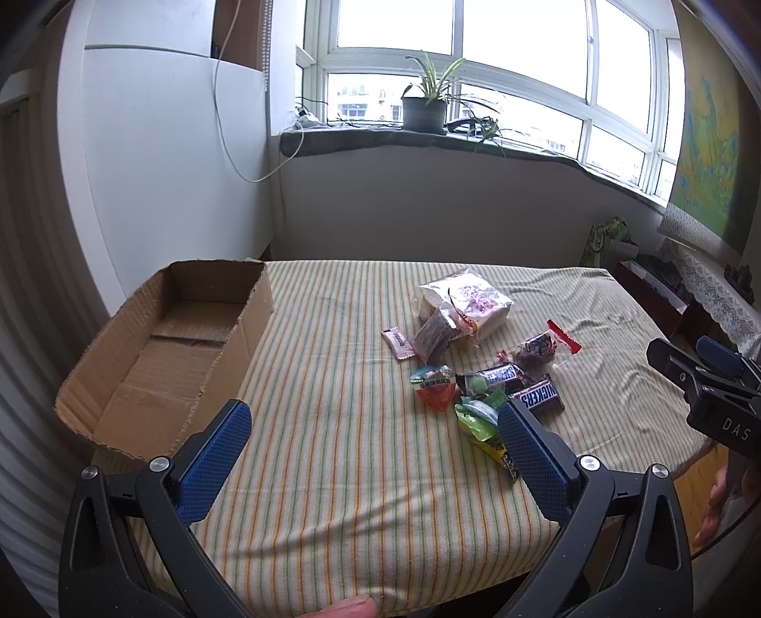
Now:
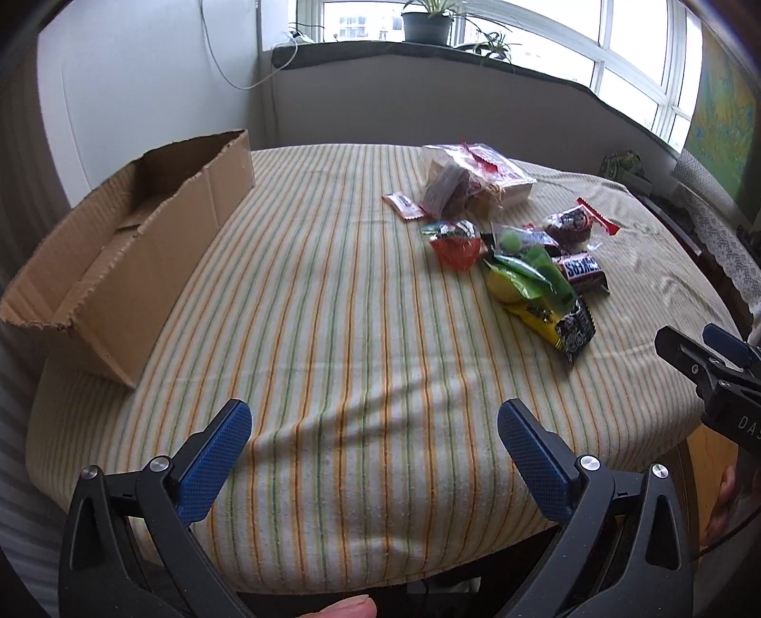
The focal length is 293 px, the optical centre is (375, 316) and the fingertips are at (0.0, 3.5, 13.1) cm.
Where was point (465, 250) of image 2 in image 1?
[443, 395]
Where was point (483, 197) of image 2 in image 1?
[462, 339]
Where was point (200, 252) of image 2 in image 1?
[239, 384]
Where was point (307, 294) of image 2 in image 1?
[327, 432]
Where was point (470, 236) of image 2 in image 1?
[448, 382]
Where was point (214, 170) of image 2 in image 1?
[246, 318]
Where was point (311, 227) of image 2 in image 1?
[326, 367]
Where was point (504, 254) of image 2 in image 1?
[473, 396]
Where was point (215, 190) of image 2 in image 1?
[247, 333]
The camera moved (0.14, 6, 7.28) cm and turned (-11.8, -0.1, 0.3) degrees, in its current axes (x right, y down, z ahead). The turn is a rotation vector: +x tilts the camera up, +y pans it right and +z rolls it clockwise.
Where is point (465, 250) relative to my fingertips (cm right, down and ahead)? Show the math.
Match in image 1: (443, 395)
Lens distortion: too large to triangulate
Depth by eye ~ 18.1 cm
Right of the camera ~ 5.9 cm
Down from the camera ~ -4.3 cm
From the fingertips = (right, down, depth) - fingertips = (5.9, -4.3, 18.1) - (0.0, 3.5, 13.1) = (5.9, -7.8, 5.0) cm
Is that point where the fingertips would close? no
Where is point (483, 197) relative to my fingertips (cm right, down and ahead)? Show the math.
Match in image 1: (462, 339)
Lens distortion: too large to triangulate
Depth by eye ~ 22.0 cm
Right of the camera ~ 9.1 cm
Down from the camera ~ -10.0 cm
From the fingertips = (right, down, depth) - fingertips = (9.1, -10.0, 22.0) - (0.0, 3.5, 13.1) = (9.1, -13.5, 8.9) cm
Is that point where the fingertips would close? no
